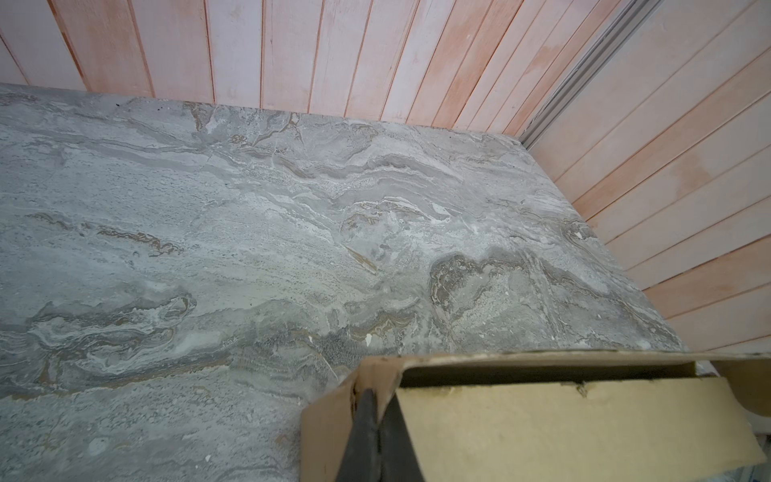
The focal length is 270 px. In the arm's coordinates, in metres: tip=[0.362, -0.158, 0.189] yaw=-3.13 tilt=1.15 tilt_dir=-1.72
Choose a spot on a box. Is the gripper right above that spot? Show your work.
Box: at (563, 421)
Going straight down, the gripper lands at: (375, 404)
Error right in the picture ≈ 0.096 m
Error up in the picture ≈ -0.002 m
Picture right, in the arm's axes = (cos(yaw), sin(yaw)) = (cos(-3.13), sin(-3.13)) = (-1.000, -0.012)
Picture up, in the arm's axes = (-sin(yaw), cos(yaw)) = (0.012, -1.000)
Move = error right × picture right + error up × picture up = 0.096 × (-1.000, -0.012) + (-0.002) × (0.012, -1.000) = (-0.096, 0.001) m
Goal = tip + move = (0.362, -0.158) + (-0.096, 0.001) = (0.266, -0.157) m
Distance to move = √((-0.096)² + 0.001²) = 0.096 m
Lined up (within 0.02 m)? 0.096 ≥ 0.02, so no
